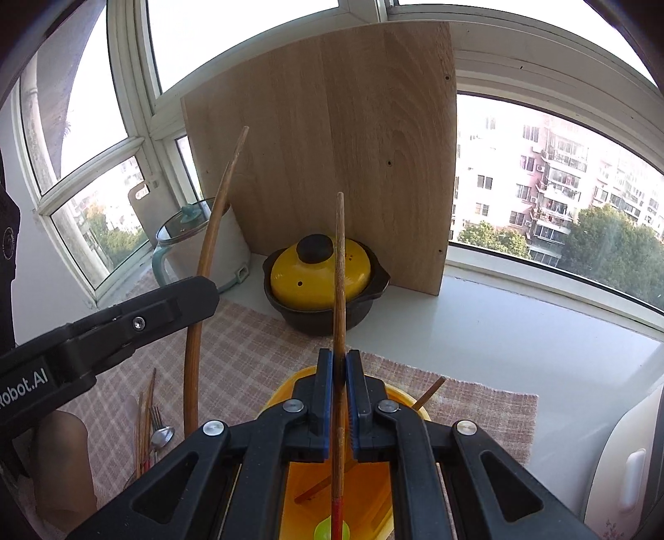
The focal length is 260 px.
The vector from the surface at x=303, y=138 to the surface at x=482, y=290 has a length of 388 mm.
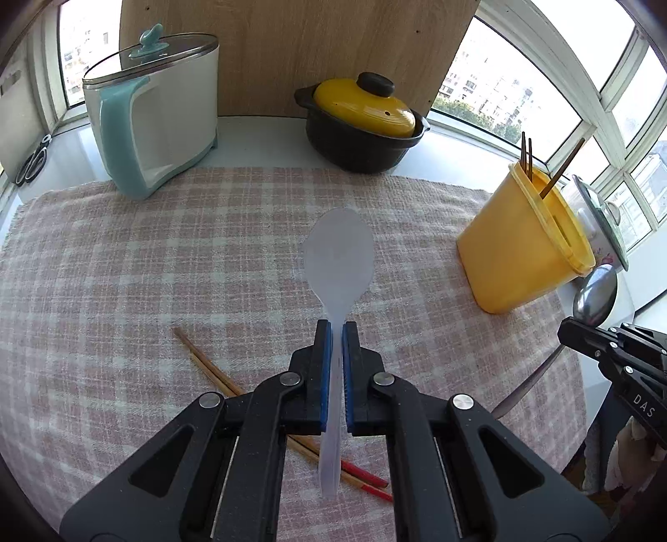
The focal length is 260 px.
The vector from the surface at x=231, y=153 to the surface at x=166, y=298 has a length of 208 mm.
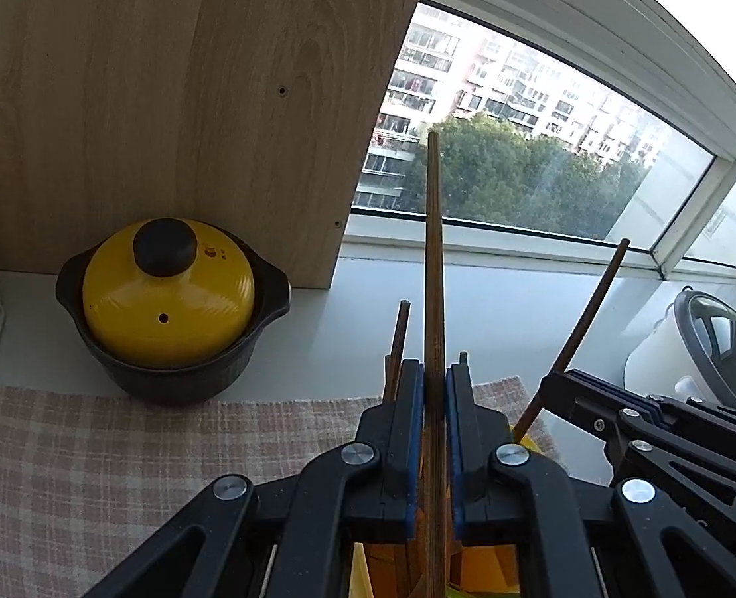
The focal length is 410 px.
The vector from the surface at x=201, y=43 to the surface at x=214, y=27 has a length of 16 mm.
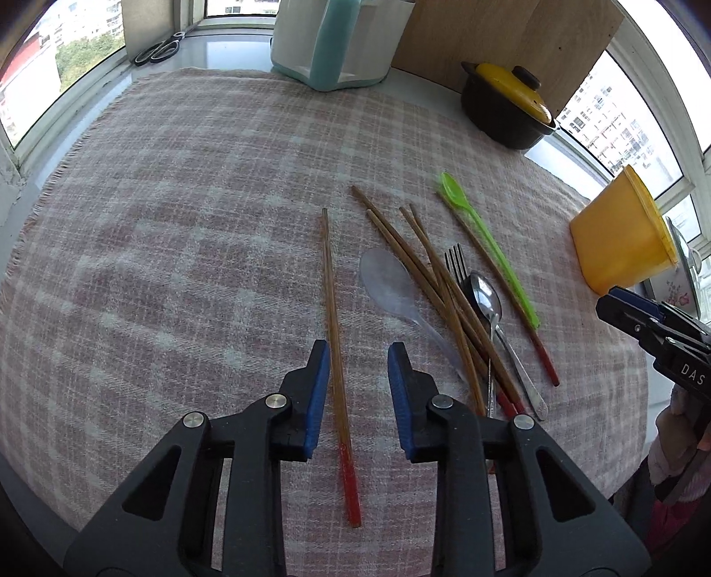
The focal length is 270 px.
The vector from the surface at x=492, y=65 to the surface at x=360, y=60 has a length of 221 mm.
